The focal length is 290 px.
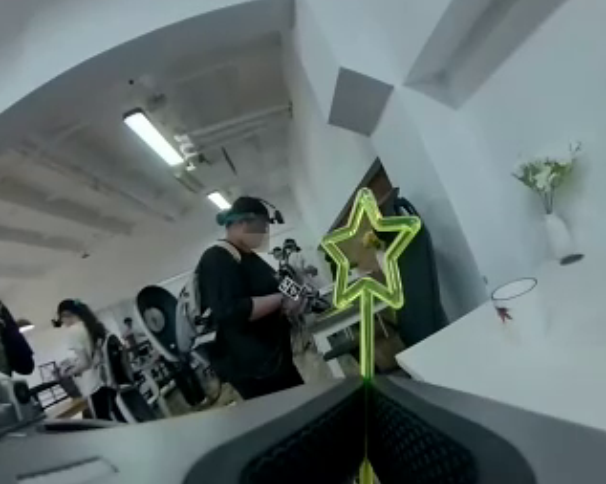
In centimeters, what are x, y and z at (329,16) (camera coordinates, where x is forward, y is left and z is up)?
(91.1, -6.4, 83.7)

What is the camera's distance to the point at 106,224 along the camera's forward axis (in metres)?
5.168

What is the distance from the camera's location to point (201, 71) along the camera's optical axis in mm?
2474

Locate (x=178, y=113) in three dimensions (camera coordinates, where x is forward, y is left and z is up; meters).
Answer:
(2.951, 1.374, 1.351)

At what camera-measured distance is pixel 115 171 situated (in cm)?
383.7

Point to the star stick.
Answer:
[367,257]

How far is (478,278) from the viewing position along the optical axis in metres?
0.806

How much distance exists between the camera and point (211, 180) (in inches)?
170.09

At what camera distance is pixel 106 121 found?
2852 mm

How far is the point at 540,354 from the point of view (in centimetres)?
30.7

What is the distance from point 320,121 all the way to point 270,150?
2.078 m

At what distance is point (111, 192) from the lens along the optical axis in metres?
4.208

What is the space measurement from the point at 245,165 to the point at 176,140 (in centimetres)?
139.1

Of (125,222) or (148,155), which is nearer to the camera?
(148,155)

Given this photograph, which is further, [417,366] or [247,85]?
[247,85]

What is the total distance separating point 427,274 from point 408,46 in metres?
0.704

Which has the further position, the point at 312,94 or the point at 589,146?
the point at 312,94

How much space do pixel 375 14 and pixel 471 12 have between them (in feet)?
1.246
